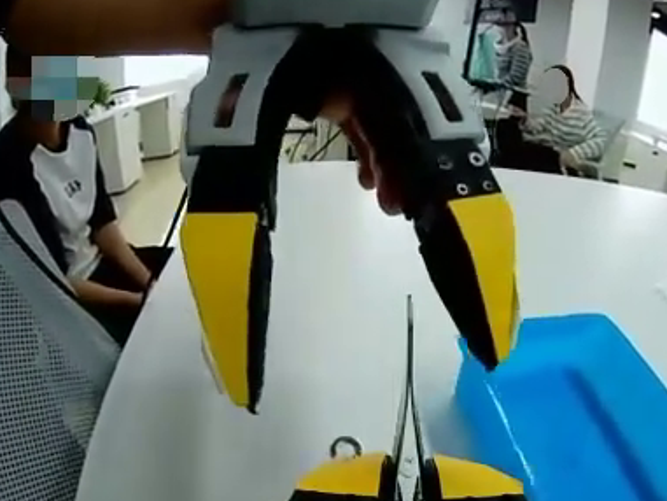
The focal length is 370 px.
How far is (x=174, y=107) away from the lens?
143.33 inches

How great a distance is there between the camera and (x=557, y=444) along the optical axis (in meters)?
0.175

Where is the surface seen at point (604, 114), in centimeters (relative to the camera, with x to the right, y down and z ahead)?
(168.3, -95.6, 181.1)

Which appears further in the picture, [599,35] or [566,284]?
[599,35]

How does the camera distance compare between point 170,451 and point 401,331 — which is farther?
point 401,331

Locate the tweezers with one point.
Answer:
(408, 377)

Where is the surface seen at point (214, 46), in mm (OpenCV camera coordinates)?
(-47, -75, 117)

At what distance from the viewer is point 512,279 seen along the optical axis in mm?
93

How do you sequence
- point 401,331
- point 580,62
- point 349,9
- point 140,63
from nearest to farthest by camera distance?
point 349,9
point 401,331
point 580,62
point 140,63

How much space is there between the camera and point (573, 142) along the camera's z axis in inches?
72.38

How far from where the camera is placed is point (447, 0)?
346.9 centimetres

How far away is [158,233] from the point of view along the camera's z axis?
6.953 feet

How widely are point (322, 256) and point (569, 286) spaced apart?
0.267 meters

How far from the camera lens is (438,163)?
0.351 ft

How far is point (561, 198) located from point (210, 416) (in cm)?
65.2

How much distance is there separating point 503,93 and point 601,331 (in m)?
2.206

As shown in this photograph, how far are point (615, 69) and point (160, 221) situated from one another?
454.0 centimetres

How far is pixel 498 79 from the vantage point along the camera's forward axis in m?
1.574
